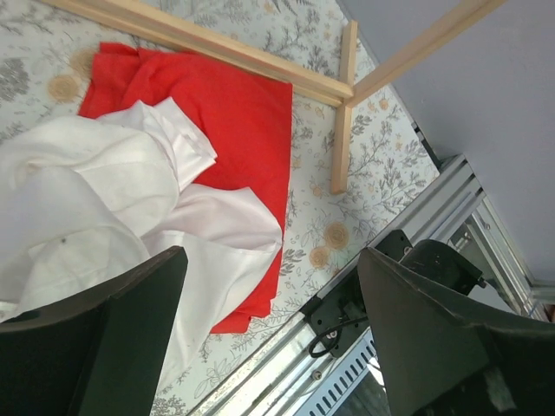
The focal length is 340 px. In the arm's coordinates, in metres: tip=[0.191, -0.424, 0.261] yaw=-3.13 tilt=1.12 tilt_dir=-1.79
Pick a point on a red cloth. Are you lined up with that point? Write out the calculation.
Red cloth: at (241, 108)
Spot straight below the gripper: (176, 267)
Error right in the image ≈ 0.060 m
Error up in the image ≈ 0.190 m
Image right, in the arm's axes = (cos(yaw), sin(yaw)) = (cos(-3.13), sin(-3.13)) = (-1.000, -0.012)
Image up, in the arm's axes = (-sin(yaw), cos(yaw)) = (0.012, -1.000)
Move = error right × image right + error up × image up = 0.060 × (-1.000, -0.012) + 0.190 × (0.012, -1.000) = (-0.058, -0.191) m
New position = tip + move = (0.191, -0.424) + (-0.058, -0.191) = (0.133, -0.615) m
Length of the move = √((-0.058)² + (-0.191)²) = 0.200 m
Lined up (within 0.02 m)? 0.200 ≥ 0.02, so no
